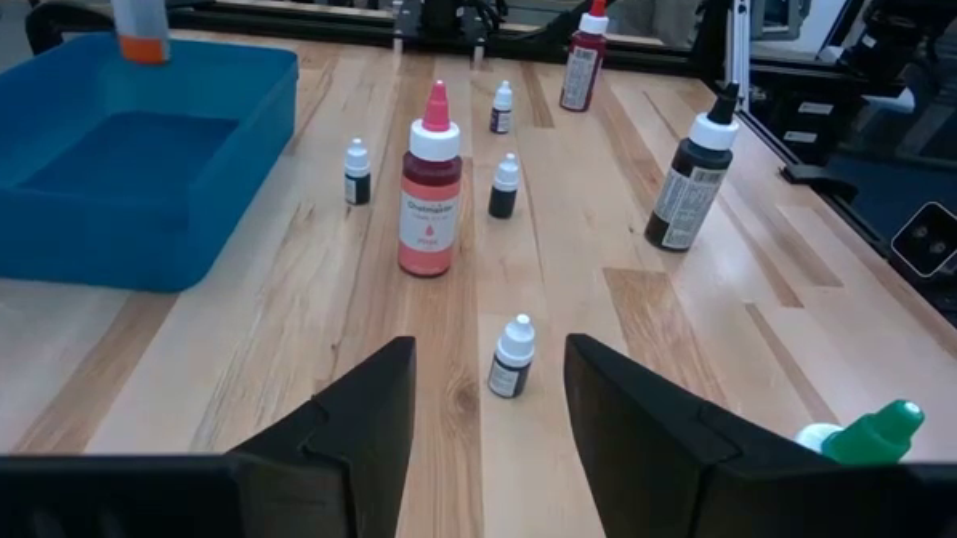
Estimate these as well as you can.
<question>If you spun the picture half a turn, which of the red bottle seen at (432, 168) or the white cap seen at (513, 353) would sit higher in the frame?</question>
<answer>The white cap</answer>
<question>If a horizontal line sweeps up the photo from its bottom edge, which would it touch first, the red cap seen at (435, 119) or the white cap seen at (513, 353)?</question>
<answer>The white cap</answer>
